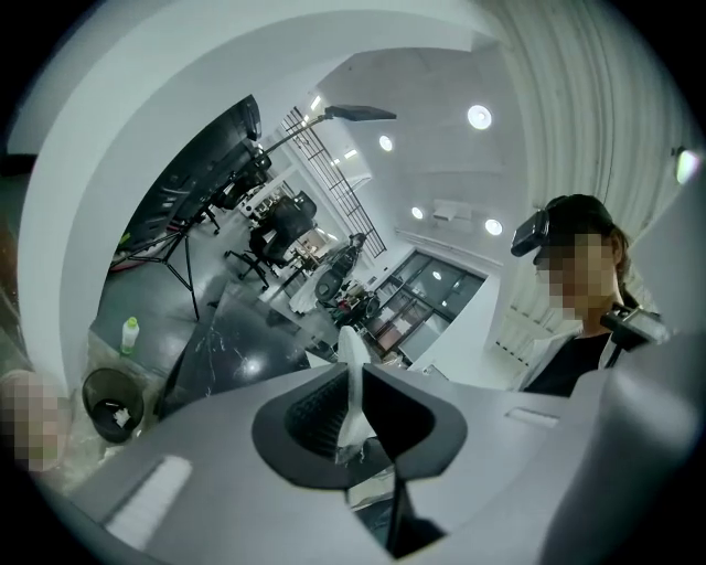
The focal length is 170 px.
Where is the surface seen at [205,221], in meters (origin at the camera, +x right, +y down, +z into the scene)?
(-2.001, -0.826, 1.779)

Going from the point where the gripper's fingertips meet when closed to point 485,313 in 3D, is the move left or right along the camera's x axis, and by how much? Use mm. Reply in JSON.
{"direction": "right", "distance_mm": 3654}

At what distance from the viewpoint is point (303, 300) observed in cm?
236.7

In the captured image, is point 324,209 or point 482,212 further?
point 324,209

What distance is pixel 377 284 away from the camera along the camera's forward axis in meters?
7.179

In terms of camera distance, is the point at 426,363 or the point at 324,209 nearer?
the point at 426,363

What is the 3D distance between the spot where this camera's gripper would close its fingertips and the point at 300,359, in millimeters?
386

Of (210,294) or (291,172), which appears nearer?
(210,294)

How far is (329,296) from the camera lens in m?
2.532

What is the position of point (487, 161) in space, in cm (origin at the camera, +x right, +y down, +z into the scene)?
(374.4, -331.4, 323.5)

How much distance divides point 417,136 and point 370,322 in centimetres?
684.2

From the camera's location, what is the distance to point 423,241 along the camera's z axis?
6.931 m

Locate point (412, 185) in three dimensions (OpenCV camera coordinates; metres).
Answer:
(2.443, -3.861, 5.975)

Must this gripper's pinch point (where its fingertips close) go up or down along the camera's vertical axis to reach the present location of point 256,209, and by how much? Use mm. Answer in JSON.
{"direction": "up", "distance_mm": 2512}

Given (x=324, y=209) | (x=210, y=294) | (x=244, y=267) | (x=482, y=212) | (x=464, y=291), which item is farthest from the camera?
(x=324, y=209)

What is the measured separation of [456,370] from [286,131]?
8.690 m

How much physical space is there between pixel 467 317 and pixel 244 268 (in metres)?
5.144

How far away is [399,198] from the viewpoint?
691.2 centimetres

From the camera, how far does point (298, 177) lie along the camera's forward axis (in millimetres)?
5215

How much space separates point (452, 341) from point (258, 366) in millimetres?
4751

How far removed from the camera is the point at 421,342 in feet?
16.103

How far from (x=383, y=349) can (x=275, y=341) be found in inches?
219.94

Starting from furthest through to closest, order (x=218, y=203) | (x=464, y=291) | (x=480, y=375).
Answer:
1. (x=464, y=291)
2. (x=480, y=375)
3. (x=218, y=203)

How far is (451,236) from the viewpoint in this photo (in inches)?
238.80

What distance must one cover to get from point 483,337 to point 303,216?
4.759 meters

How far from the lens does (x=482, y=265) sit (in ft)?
15.983

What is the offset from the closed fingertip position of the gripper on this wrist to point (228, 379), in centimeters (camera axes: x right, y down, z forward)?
(-18.9, 9.1, 8.2)
